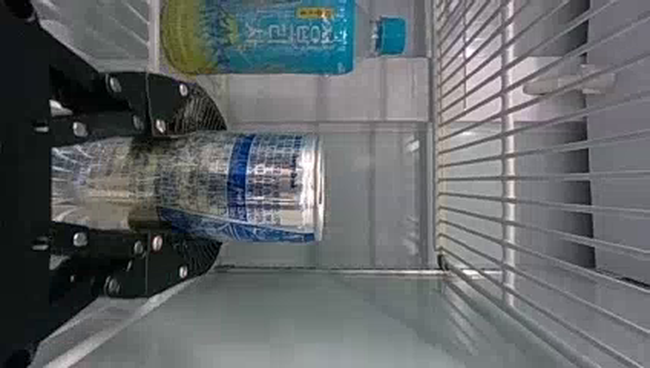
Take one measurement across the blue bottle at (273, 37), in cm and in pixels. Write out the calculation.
Physical size ≈ 20.4 cm
Edge pixels: (161, 37), (405, 37)
Size in the image = 405 - 161 = 244 px
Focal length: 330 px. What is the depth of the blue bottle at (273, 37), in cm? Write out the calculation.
Depth = focal length · physical size / size in the image = 330 · 20.4 / 244 = 27.6 cm
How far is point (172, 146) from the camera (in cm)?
15.6
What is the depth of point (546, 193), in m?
0.437
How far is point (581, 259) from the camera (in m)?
0.429
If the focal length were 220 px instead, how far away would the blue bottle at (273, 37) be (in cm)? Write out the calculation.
Depth = focal length · physical size / size in the image = 220 · 20.4 / 244 = 18.4 cm
